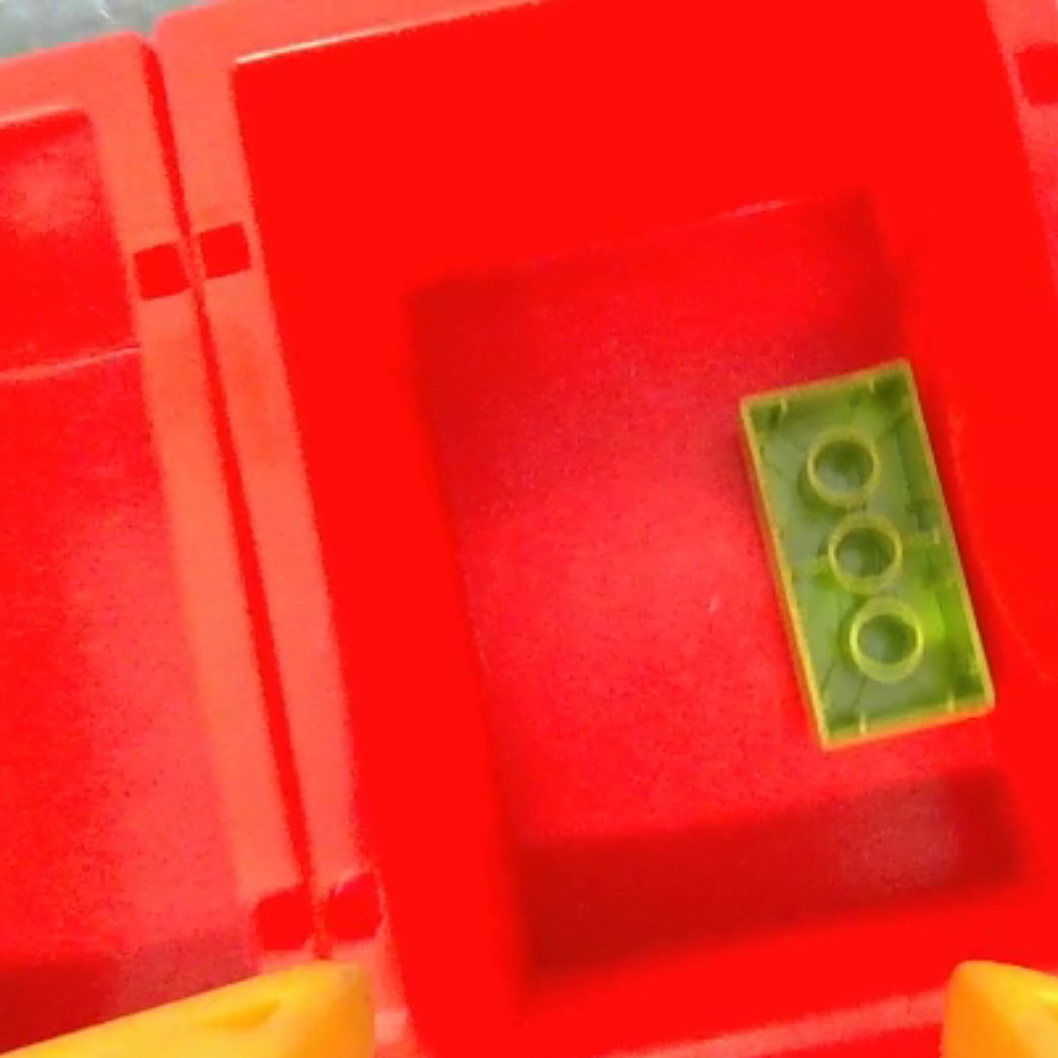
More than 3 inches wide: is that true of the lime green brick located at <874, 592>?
No
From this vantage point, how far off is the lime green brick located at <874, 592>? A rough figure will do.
7 inches
